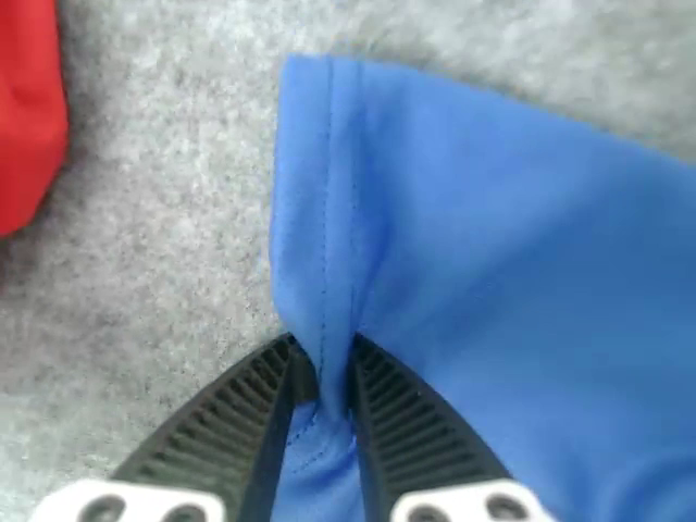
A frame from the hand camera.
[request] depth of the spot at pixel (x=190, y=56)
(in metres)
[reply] 0.137 metres
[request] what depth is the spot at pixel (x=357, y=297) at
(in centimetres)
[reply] 13.5 centimetres
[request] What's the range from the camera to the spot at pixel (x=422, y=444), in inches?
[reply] 3.6 inches
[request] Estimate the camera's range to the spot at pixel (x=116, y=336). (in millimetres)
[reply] 158 millimetres
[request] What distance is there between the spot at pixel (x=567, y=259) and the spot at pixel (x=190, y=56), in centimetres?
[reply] 11.7 centimetres
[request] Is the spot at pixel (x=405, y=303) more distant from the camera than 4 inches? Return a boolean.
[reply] true
